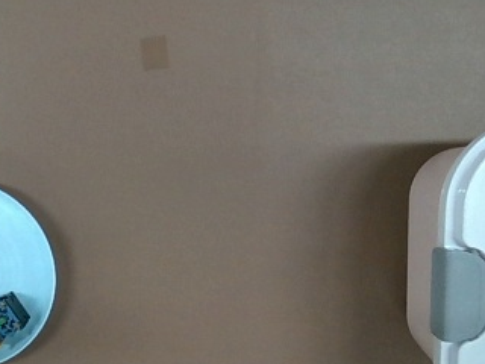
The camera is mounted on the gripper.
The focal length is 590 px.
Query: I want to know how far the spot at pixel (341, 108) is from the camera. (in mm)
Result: 561 mm
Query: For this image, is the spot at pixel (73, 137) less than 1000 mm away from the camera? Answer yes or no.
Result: Yes
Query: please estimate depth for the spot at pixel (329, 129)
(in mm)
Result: 561 mm
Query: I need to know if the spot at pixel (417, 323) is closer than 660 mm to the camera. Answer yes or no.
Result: Yes
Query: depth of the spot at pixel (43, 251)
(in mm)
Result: 537 mm
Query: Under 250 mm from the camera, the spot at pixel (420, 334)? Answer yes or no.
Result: No
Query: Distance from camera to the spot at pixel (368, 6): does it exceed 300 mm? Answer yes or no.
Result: Yes
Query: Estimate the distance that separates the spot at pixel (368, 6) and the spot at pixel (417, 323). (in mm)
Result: 281 mm
